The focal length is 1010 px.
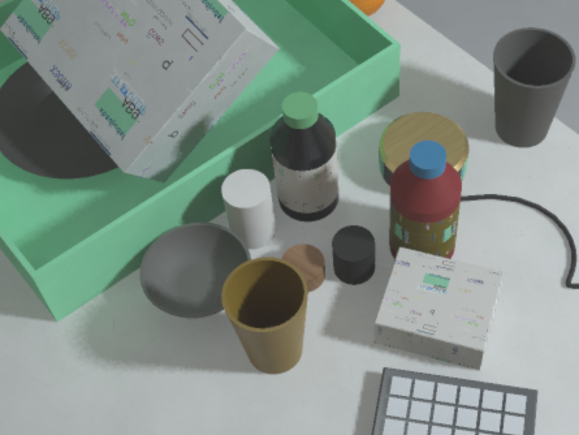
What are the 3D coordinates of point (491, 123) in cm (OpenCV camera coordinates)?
(20.1, -9.4, 100.1)

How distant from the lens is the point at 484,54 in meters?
2.292

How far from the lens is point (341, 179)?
3.198 feet

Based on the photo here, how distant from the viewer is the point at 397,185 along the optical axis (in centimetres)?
84.2

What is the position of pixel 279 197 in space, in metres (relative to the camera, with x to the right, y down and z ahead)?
(-0.009, -0.019, 0.947)

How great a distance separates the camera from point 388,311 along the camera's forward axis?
2.778ft

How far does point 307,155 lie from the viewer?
0.871 m

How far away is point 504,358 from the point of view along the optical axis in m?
0.855

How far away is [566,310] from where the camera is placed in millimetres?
876

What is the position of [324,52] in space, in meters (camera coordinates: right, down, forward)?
(0.037, -0.172, 1.065)

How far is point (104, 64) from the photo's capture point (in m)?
0.936

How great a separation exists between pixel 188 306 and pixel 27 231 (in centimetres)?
17.7

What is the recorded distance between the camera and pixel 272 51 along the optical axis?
0.929 m
